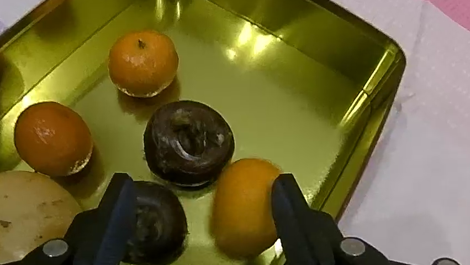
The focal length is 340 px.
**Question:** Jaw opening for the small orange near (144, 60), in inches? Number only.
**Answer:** 1.4

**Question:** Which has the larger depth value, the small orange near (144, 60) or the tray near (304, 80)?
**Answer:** tray

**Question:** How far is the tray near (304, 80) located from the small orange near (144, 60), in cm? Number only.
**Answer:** 9.4

